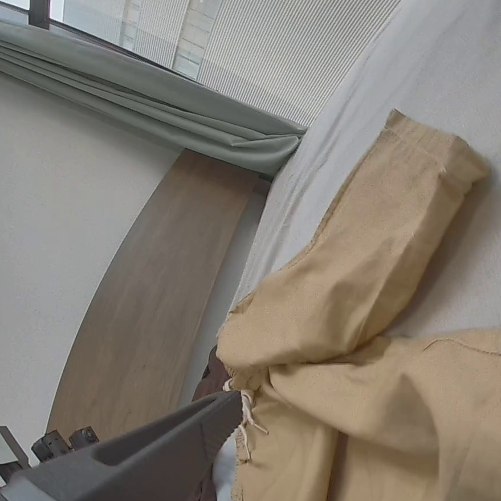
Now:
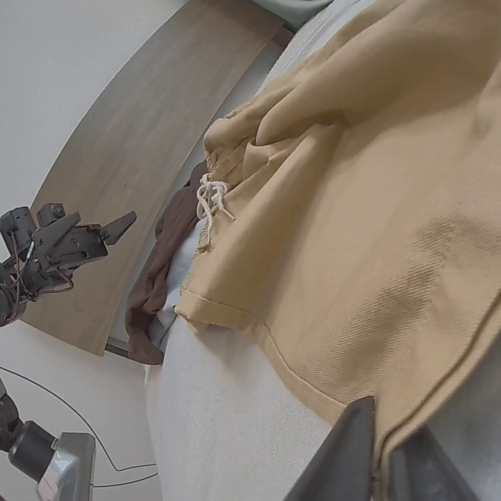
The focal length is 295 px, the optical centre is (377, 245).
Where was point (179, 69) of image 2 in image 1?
[173, 242]
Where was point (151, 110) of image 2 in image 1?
[154, 287]
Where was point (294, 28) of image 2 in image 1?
[269, 178]
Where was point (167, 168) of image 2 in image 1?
[181, 343]
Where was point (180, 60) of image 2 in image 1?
[171, 233]
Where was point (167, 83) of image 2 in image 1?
[164, 258]
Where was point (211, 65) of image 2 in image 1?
[202, 232]
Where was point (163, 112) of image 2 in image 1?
[166, 288]
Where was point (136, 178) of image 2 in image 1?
[153, 357]
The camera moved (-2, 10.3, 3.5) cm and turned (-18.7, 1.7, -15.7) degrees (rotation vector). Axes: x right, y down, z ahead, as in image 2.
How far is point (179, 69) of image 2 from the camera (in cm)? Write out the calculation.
In image 1: (173, 242)
Lens distortion: too large to triangulate
Depth by eye ≈ 85.6 cm
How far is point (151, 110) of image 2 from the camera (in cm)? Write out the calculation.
In image 1: (154, 287)
Lens distortion: too large to triangulate
Depth by eye ≈ 79.5 cm
